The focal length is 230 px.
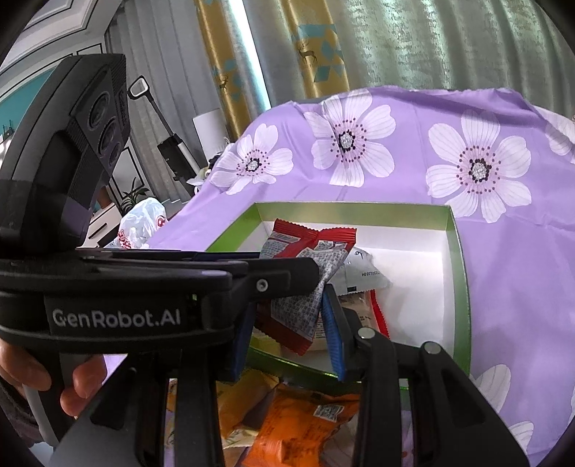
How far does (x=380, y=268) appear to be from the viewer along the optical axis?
0.832 ft

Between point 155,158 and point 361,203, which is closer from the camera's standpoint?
point 361,203

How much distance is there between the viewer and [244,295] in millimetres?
72

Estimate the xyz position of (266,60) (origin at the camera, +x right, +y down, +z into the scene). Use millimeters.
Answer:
(-99, -794, 804)

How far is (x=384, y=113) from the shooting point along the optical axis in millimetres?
396

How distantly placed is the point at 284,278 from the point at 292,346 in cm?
4.6

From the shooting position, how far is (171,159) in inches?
47.35

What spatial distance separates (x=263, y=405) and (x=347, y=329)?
140 mm

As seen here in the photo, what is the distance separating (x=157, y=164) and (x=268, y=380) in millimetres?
2235

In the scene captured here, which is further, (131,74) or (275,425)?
(131,74)

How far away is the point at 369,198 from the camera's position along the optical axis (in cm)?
40.6

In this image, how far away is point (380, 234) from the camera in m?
0.27

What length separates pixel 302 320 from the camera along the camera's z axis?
0.11 m

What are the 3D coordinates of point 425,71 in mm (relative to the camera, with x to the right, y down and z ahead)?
(509, -601, 548)

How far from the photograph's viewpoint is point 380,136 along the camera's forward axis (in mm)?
415

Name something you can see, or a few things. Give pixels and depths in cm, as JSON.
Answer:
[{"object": "crinkled orange foil packet", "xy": [303, 425], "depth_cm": 10.0}]

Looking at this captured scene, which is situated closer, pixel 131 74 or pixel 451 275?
pixel 451 275

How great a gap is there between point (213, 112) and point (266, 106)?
0.958ft
